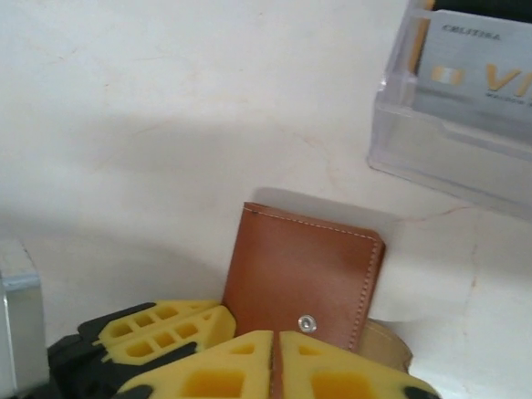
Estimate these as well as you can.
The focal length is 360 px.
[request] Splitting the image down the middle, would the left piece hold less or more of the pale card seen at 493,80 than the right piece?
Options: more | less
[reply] less
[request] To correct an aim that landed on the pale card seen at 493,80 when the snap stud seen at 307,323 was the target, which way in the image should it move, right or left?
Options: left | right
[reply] left
